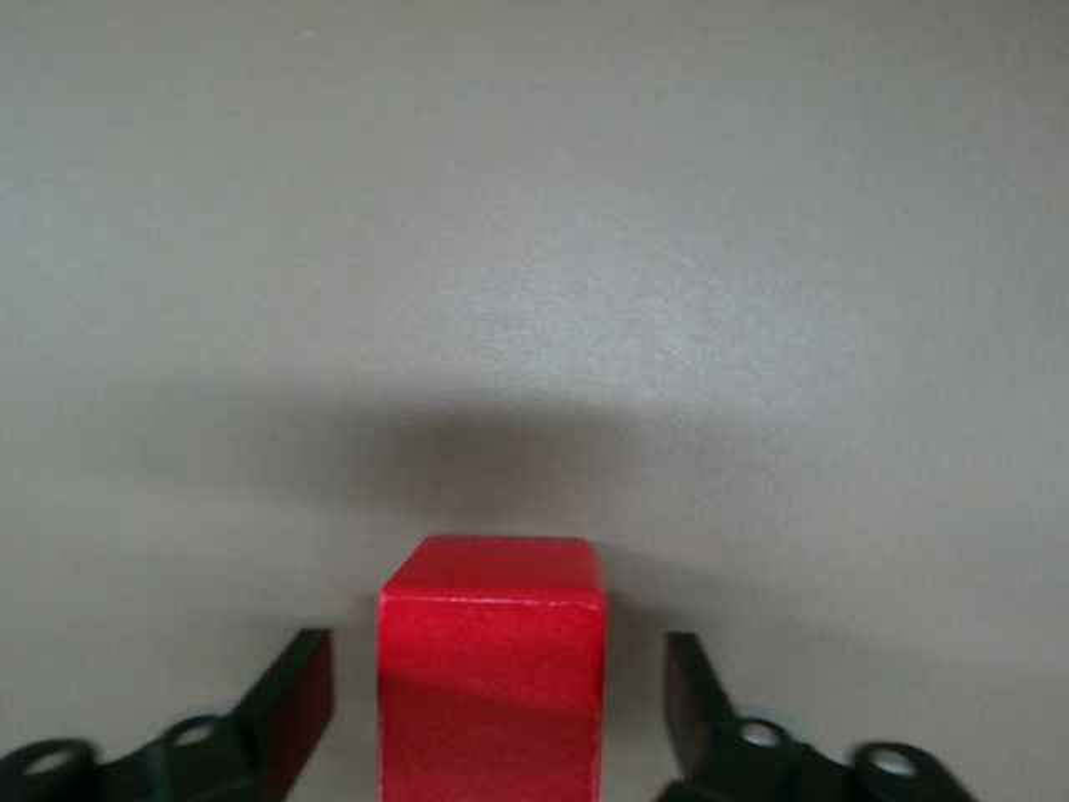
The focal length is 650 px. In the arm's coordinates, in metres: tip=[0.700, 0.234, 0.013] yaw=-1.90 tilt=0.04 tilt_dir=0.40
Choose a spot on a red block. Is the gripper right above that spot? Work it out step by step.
Red block: pixel (491, 660)
Where the gripper would land: (499, 653)
Error right in the picture ≈ 0.001 m
Error up in the picture ≈ 0.010 m
Picture right, in the arm's axes = (cos(yaw), sin(yaw)) = (cos(-1.90), sin(-1.90)) = (-0.323, -0.946)
Picture up, in the arm's axes = (-sin(yaw), cos(yaw)) = (0.946, -0.323)
Move = error right × picture right + error up × picture up = 0.001 × (-0.323, -0.946) + 0.010 × (0.946, -0.323) = (0.009, -0.004) m
Target = tip + move = (0.700, 0.234) + (0.009, -0.004) = (0.709, 0.230) m
Distance to move = √(0.009² + (-0.004)²) = 0.010 m
Lined up (within 0.02 m)? 0.010 < 0.02, so yes
